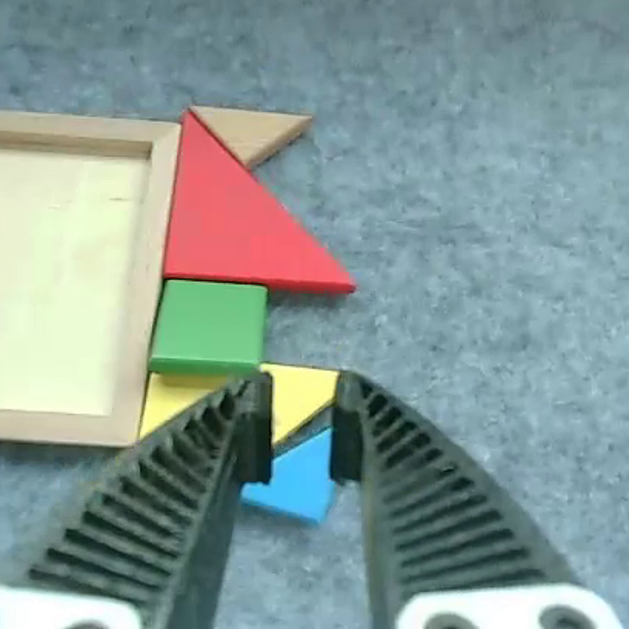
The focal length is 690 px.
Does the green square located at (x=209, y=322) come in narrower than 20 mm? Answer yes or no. no
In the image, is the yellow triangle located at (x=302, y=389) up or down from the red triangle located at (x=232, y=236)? down
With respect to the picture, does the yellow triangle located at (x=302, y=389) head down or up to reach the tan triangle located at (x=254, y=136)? up
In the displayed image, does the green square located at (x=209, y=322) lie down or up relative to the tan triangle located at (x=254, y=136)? down
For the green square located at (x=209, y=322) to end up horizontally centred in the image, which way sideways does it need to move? right
